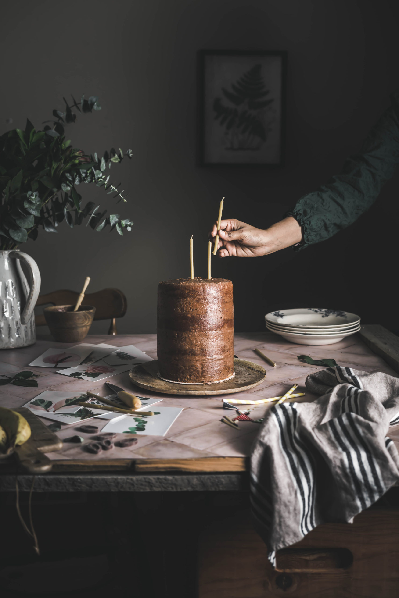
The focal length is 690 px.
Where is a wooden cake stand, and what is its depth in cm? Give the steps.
Pixel: (228, 387)
Edge pixels: (132, 381), (264, 379)
Apparent size = sqrt((264 - 132)**2 + (381 - 379)**2) = 132 px
Physical size ~ 27.3 cm
Depth = focal length * physical size / apparent size = 690 * 27.3 / 132 = 142.7 cm
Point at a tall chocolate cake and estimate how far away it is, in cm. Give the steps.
Pixel: (195, 330)
Edge pixels: (195, 279), (196, 381)
Apparent size = sqrt((196 - 195)**2 + (381 - 279)**2) = 102 px
Physical size ~ 21.0 cm
Depth = focal length * physical size / apparent size = 690 * 21.0 / 102 = 142.1 cm
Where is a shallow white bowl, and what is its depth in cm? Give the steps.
Pixel: (313, 330)
Edge pixels: (266, 326), (357, 330)
Apparent size = sqrt((357 - 266)**2 + (330 - 326)**2) = 91 px
Physical size ~ 23.5 cm
Depth = focal length * physical size / apparent size = 690 * 23.5 / 91 = 178.2 cm
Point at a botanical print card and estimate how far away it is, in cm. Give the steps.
Pixel: (62, 407)
Edge pixels: (24, 405), (107, 412)
Apparent size = sqrt((107 - 24)**2 + (412 - 405)**2) = 83 px
Physical size ~ 16.0 cm
Depth = focal length * physical size / apparent size = 690 * 16.0 / 83 = 133.0 cm
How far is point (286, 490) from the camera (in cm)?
108.9
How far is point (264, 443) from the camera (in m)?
1.12
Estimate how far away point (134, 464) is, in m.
1.11
